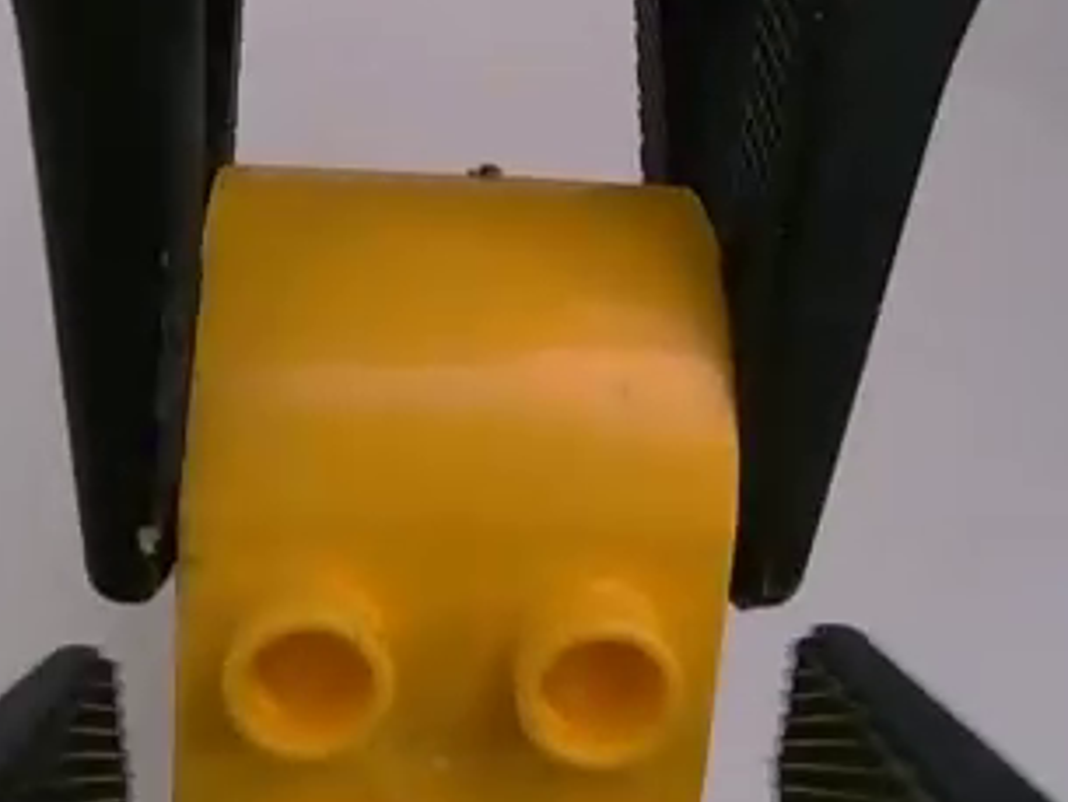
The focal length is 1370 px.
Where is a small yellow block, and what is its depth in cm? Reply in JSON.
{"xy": [463, 499], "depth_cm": 7.6}
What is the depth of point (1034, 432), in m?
0.325
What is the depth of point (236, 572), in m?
0.076
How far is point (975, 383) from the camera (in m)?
0.331
